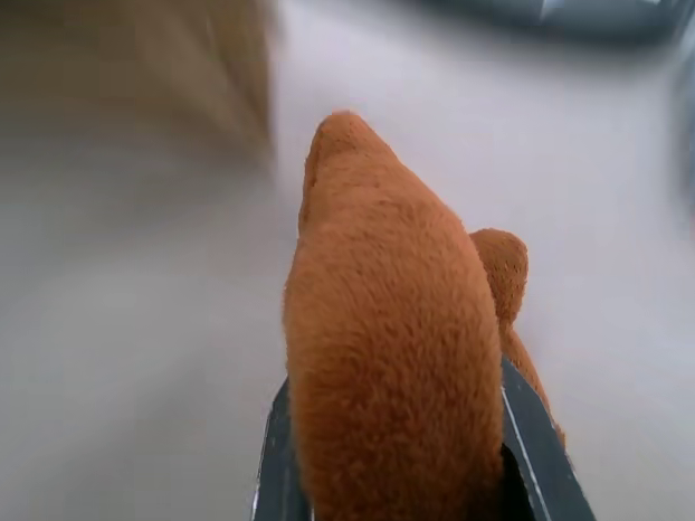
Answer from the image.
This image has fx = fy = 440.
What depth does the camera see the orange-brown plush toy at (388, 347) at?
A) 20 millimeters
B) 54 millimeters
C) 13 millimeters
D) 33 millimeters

B

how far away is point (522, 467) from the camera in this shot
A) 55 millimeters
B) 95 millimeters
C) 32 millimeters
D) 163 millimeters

A

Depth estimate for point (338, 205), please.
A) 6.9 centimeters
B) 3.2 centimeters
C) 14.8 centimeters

A

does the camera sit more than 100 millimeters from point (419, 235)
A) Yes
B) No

B

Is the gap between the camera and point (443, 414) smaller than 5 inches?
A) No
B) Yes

B

